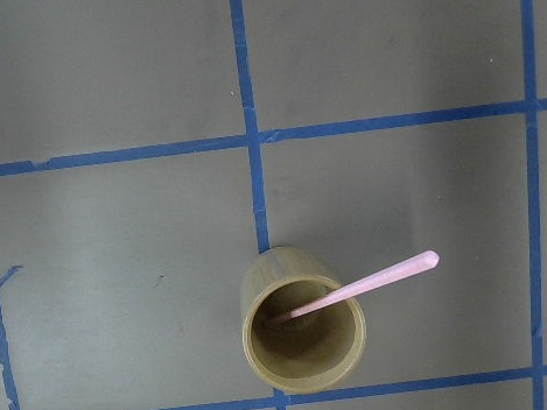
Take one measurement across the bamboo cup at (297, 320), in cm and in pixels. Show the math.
Actual size ≈ 8.0 cm
Edges: (243, 320), (364, 320)
Size in pixels = 364 − 243 = 121 px
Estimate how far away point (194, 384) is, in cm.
49.6
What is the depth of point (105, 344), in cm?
48.9
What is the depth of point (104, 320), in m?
0.49
